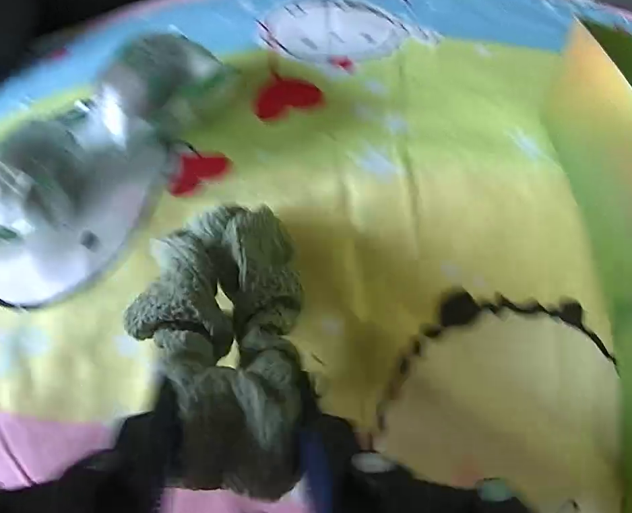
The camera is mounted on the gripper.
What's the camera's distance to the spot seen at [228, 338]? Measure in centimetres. 11.8
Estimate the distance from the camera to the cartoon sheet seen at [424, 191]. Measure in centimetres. 17.8
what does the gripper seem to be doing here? It looks like it's picking up or moving a soft grey-green scrunchie.
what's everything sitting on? a colorful cartoon-print fabric
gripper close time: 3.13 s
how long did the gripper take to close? The gripper took 3.13 s to close.
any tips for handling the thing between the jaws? It's soft and squishy, so grip a bunched section gently and lift it clear so it doesn't snag.
